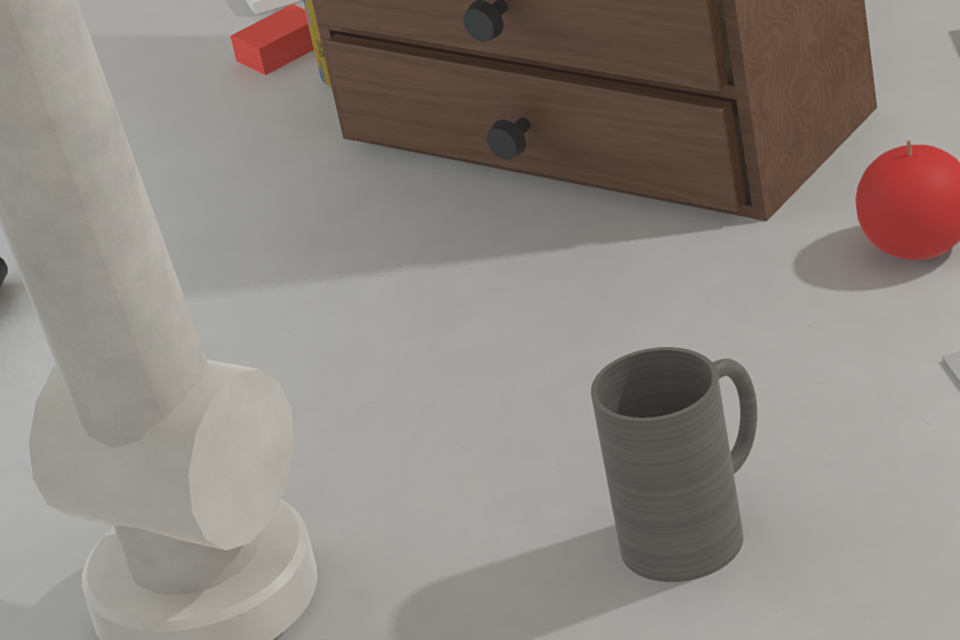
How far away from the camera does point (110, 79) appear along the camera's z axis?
2366 mm

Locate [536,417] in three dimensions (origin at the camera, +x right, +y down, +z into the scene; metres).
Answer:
(0.034, 0.059, 1.890)

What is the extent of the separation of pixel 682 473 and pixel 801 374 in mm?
212

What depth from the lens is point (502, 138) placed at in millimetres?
2073

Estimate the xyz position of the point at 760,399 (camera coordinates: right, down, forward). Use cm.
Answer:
(16.8, 4.8, 186.5)

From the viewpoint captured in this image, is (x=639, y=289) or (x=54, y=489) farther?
(x=639, y=289)

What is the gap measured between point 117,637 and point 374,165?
541mm

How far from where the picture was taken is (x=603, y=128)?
2.05m

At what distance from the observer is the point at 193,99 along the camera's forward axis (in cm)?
231.5

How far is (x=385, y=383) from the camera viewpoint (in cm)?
195.0

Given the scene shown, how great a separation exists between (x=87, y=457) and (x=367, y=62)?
0.54 m

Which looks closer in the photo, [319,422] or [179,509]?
[179,509]

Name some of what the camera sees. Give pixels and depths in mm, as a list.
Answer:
- mug (673,459): 1686 mm

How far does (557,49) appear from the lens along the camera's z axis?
203.9cm

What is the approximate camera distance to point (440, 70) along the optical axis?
211.2 cm

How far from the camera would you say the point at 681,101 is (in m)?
2.00

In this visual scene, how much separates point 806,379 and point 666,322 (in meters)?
0.12

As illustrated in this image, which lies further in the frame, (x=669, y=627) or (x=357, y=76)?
(x=357, y=76)
